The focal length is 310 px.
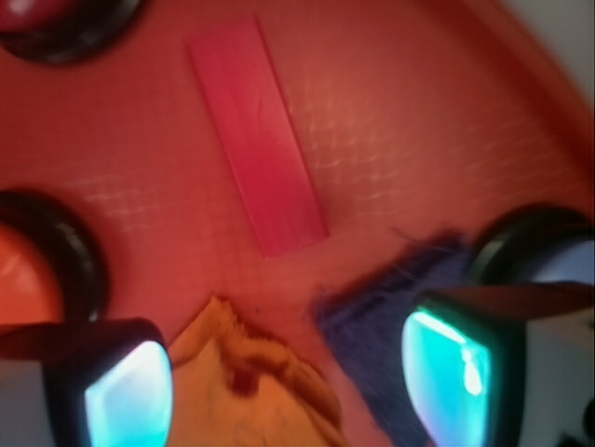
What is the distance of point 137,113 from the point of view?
135 millimetres

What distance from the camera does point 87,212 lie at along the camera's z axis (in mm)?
142

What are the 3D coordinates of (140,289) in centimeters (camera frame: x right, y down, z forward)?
(-7.0, 3.0, 14.8)

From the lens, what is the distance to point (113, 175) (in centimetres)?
14.0

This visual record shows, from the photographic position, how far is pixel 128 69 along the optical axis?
0.131 m

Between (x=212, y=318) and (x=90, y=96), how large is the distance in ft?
0.385

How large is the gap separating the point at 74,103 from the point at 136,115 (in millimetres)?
30

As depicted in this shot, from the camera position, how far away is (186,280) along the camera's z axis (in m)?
0.149

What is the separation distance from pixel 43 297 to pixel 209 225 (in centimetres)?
7.8

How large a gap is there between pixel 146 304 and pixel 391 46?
0.166 meters

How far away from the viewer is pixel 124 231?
0.468 ft

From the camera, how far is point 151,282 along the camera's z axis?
14.8 cm

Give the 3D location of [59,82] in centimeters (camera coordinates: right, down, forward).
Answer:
(-10.3, -6.7, 13.2)

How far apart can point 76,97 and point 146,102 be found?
0.110 ft

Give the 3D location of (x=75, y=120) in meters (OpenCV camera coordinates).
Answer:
(-0.095, -0.049, 0.135)

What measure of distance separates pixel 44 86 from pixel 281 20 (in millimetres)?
113

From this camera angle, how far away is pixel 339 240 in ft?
0.479

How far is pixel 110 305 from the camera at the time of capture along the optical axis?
0.493 ft
